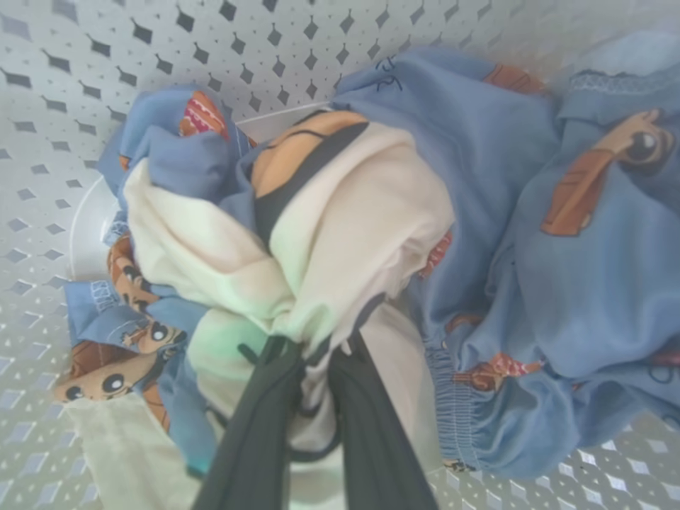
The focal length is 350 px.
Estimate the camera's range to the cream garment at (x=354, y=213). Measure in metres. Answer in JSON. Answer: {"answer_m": 0.098}
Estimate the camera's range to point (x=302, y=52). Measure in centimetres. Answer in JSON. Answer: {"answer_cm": 13.1}
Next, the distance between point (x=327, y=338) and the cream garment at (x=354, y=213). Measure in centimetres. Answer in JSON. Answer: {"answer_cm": 3.6}
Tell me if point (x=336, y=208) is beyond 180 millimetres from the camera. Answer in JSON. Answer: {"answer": false}
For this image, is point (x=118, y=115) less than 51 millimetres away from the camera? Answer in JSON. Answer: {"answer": false}
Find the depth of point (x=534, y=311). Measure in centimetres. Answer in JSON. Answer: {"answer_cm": 11.6}
